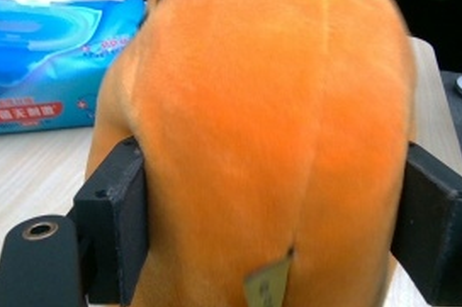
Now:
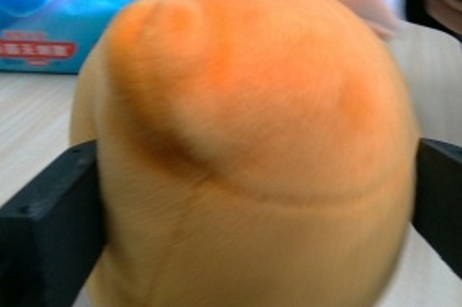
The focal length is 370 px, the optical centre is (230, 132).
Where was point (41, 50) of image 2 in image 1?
[31, 112]
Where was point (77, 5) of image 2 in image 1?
[58, 70]
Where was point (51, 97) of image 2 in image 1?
[45, 153]
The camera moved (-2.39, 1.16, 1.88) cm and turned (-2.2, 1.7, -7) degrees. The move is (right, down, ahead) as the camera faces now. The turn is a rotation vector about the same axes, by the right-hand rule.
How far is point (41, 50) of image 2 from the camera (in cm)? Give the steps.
Same point in image 1: (31, 112)
Lens distortion: small
Corrected for the turn = (31, 112) rotated by (2.2, -1.7, 7) degrees = (21, 72)
Shift in y = 72 - 50 = 22 px
Pixels from centre = 72 - 132 = -60 px
Depth = (focal length · move down - pixels from centre · move ahead) / shift = (370 · 1.16 - (-60) · 1.88) / 22 = (429.2 - (-112.8)) / 22 = 542 / 22 = 24.6 cm
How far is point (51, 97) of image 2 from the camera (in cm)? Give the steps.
Same point in image 1: (45, 153)
Lens distortion: small
Corrected for the turn = (45, 153) rotated by (2.2, -1.7, 7) degrees = (31, 115)
Shift in x = 31 - 51 = -20 px
Pixels from centre = 31 - 230 = -199 px
Depth = (focal length · move right - pixels from centre · move ahead) / shift = (370 · (-2.39) - (-199) · 1.88) / (-20) = (-884.3 - (-374.12)) / (-20) = -510.18 / (-20) = 25.5 cm
